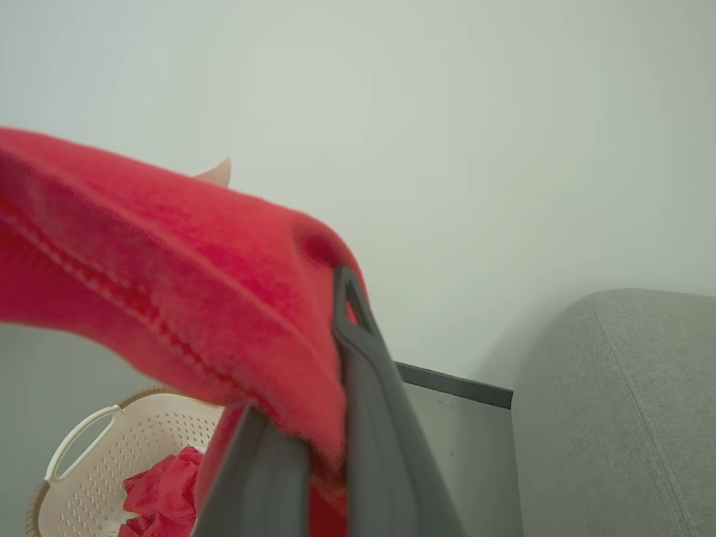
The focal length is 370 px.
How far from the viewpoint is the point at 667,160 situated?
45.1cm

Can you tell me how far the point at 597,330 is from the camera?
1.344ft

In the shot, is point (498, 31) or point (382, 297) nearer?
point (498, 31)

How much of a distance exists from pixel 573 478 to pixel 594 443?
37 mm

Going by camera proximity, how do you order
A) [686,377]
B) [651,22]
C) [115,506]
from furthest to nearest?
[115,506] → [651,22] → [686,377]

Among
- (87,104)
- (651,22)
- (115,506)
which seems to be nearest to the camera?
(651,22)

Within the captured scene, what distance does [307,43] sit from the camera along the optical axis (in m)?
0.471

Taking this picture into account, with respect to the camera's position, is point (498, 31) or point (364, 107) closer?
point (498, 31)

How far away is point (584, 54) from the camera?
1.362ft

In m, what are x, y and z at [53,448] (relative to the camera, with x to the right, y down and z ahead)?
(-0.510, 0.305, 0.551)

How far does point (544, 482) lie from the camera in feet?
1.260

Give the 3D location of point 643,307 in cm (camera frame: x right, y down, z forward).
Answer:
(29.7, 4.1, 41.9)

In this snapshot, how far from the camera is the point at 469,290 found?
1.992 feet

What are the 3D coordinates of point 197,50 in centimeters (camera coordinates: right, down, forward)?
(-23.2, -31.9, 50.5)

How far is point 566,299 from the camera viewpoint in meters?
0.573

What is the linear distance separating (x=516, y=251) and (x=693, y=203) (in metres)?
0.197

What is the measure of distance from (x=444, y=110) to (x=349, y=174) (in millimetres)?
154

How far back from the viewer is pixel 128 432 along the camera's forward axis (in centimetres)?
48.4

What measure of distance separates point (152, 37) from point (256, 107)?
0.625ft

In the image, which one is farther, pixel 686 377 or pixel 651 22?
pixel 651 22

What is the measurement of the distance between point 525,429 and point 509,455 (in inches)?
8.40

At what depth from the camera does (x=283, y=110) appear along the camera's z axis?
52.4cm

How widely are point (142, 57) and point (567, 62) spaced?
1.902 feet
